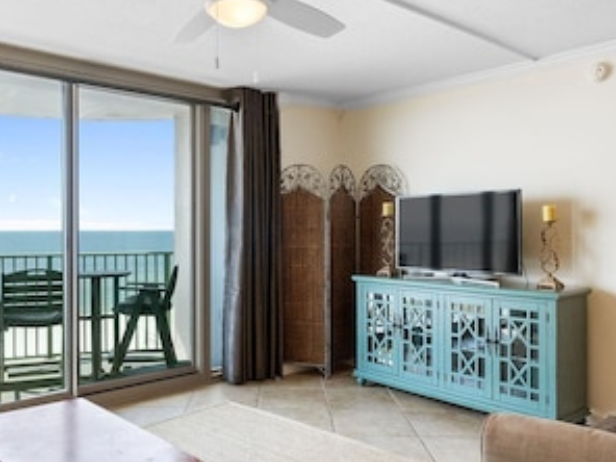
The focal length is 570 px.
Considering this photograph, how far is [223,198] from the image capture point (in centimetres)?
453

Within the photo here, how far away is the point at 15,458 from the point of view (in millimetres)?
1768

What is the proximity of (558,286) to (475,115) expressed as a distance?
1.39 m

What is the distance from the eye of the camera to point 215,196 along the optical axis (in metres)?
4.56

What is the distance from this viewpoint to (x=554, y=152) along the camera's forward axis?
158 inches

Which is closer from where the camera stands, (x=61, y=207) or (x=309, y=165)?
(x=61, y=207)

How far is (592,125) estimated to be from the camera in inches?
151

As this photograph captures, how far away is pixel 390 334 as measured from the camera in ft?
14.3

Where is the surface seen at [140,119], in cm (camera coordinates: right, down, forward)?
(-132, -86, 428)

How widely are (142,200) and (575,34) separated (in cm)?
308

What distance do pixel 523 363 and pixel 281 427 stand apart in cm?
154

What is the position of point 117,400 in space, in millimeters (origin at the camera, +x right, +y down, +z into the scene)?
(-1350, 1189, 3838)

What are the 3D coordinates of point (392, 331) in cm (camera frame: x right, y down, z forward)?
(59, 75, 433)

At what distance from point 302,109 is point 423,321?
2.08m

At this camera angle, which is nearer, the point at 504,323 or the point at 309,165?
the point at 504,323

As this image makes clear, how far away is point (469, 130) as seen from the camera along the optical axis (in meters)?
4.42

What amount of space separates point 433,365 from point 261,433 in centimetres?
137

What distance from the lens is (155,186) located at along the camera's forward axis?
4363 mm

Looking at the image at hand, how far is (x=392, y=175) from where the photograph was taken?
486 cm

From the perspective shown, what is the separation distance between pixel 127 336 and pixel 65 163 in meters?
1.42
